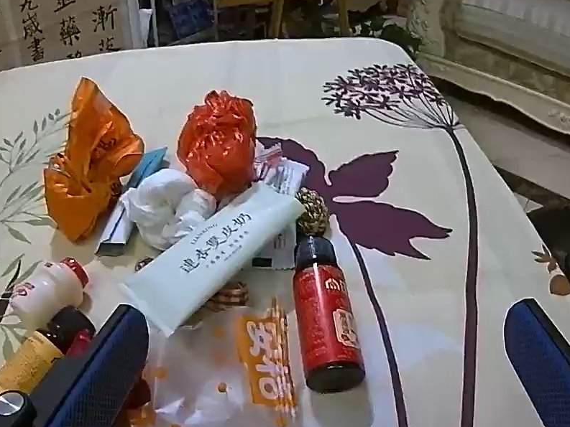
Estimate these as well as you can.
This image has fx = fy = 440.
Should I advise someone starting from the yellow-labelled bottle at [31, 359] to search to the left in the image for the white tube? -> No.
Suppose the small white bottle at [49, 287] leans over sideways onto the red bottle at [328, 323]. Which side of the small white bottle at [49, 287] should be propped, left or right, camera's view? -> Right.
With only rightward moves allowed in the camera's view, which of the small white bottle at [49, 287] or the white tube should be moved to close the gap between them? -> The small white bottle.
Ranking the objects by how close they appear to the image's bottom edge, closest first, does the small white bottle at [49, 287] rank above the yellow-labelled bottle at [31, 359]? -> No.
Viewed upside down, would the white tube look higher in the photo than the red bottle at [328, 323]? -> No.
